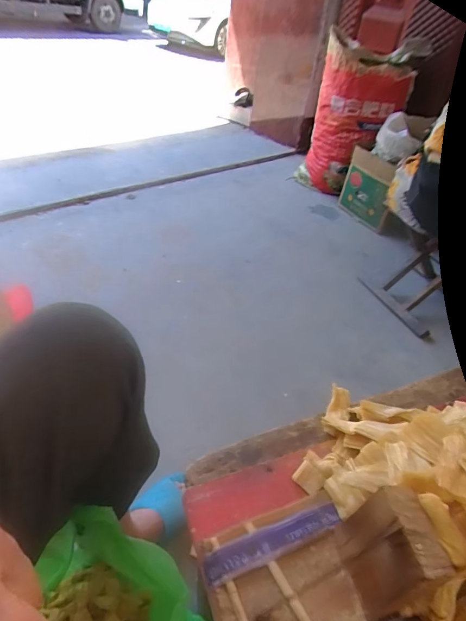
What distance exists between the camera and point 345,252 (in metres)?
1.39

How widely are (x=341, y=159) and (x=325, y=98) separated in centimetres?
26.5

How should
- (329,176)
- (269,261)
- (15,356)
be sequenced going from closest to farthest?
1. (15,356)
2. (269,261)
3. (329,176)

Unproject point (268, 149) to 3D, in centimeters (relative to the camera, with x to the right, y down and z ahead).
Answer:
(20.7, -93.8, 218.1)

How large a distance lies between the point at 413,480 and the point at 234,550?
0.11 meters

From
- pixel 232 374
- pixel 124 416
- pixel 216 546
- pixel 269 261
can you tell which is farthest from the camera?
pixel 269 261

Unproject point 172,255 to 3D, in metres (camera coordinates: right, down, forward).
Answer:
(-0.207, -0.188, 1.288)

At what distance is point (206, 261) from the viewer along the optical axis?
1.28 metres

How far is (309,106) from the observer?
85.45 inches

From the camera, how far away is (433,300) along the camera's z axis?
45.29 inches

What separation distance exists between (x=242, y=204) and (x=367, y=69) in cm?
69.7

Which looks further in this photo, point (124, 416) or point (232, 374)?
point (232, 374)

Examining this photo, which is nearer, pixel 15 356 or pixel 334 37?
pixel 15 356

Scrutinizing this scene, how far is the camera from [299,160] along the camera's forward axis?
2122mm

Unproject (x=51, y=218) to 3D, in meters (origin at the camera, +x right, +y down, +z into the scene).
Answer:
(-0.681, -0.345, 1.403)

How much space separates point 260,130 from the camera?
242.6 centimetres

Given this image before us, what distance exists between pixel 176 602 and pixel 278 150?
7.252 feet

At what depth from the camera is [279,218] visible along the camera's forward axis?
158.2 centimetres

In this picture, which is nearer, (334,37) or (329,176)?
(334,37)

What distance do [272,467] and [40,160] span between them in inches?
75.98

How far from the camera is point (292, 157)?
2.13 meters

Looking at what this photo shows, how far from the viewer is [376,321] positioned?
1106 millimetres

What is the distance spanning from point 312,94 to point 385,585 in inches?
91.88
